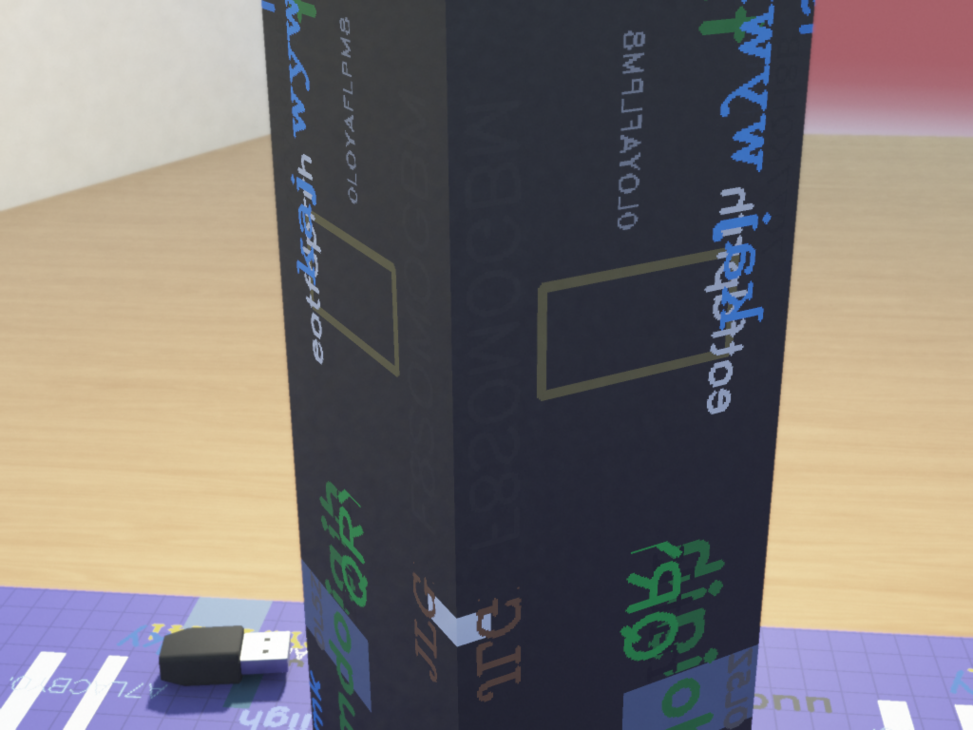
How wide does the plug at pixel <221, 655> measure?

about 15 mm

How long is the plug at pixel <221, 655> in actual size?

about 33 mm

